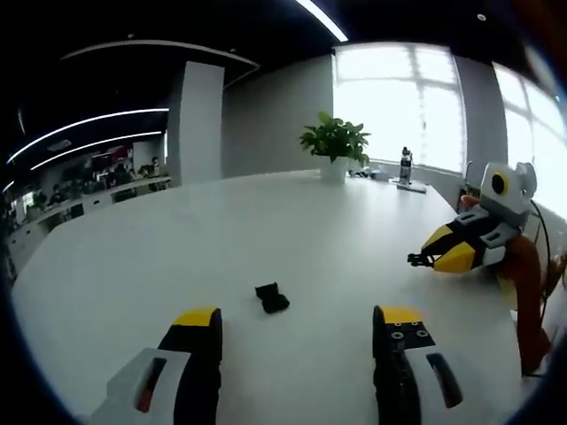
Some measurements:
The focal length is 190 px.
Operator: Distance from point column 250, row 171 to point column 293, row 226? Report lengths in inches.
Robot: About 125.3 in.
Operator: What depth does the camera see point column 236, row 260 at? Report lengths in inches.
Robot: It's about 8.1 in away.
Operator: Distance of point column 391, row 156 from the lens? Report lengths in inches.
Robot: Around 78.8 in.
